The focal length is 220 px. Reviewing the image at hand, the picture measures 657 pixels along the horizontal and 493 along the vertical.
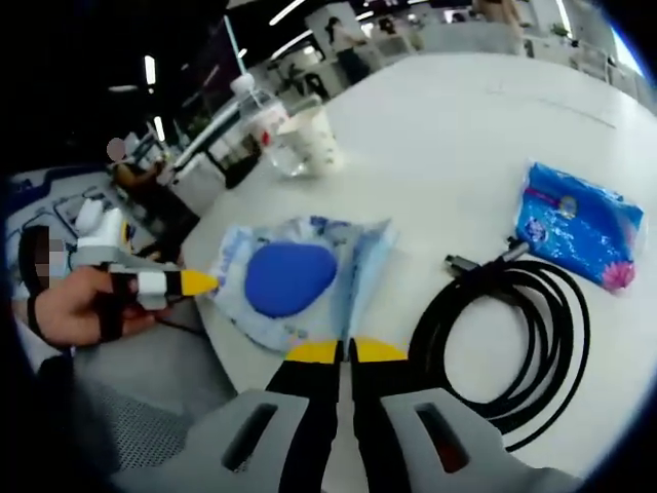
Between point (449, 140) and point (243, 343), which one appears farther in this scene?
point (449, 140)

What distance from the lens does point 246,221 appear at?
314 millimetres

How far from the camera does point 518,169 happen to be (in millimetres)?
152

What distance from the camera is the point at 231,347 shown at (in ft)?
0.593

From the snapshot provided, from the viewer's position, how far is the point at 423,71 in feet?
1.514

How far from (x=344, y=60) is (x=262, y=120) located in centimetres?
342.4

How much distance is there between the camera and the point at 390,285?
0.153m

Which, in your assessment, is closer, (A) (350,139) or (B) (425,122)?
(B) (425,122)

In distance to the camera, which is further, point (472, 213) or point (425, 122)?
point (425, 122)

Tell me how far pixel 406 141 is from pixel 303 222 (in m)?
0.173

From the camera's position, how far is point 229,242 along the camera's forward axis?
247mm

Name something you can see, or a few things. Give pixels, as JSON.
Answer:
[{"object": "blue tissue pack", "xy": [577, 226]}, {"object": "coiled black cable", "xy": [503, 339]}]

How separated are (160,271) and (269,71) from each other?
14.541 ft

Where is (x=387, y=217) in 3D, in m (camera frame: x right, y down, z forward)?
(0.045, -0.023, 0.193)

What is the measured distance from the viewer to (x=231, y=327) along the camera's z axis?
7.78 inches

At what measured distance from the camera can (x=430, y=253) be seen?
15.2 centimetres

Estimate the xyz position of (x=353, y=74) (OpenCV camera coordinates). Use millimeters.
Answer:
(248, -2596, 2632)

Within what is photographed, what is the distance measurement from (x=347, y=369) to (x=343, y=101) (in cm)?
60.3
